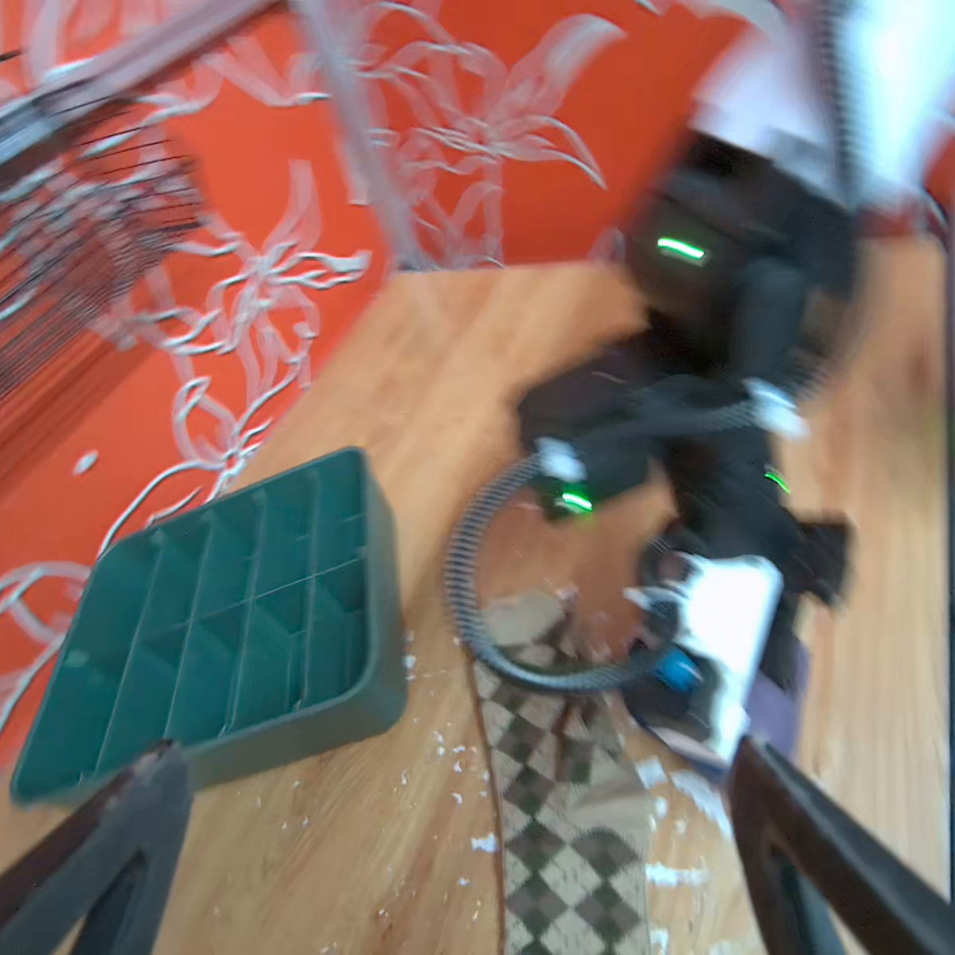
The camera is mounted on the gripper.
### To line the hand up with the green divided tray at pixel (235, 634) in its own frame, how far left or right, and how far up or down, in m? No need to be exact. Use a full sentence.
To center the green divided tray at pixel (235, 634) on the tool axis, the gripper moves 0.19 metres to the left and 0.26 metres down.

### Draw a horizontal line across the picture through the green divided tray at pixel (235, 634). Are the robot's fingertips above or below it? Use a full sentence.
The robot's fingertips appear below the green divided tray at pixel (235, 634) in the picture.

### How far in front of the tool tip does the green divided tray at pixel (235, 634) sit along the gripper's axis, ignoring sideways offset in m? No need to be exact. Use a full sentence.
The axial distance from the jaws to the green divided tray is 0.30 metres.

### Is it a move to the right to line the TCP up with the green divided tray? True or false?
False.

